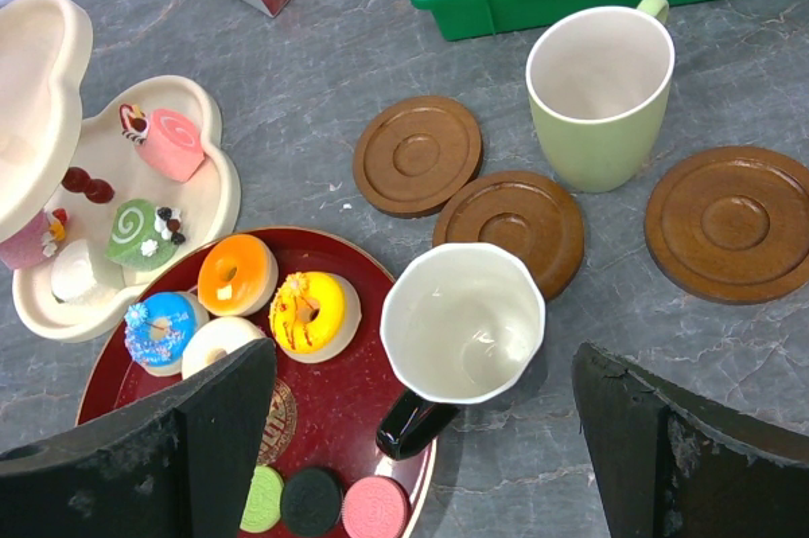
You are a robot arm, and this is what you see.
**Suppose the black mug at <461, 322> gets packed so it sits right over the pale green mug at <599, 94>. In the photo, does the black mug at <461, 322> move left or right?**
right

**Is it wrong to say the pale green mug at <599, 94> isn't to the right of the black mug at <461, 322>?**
yes

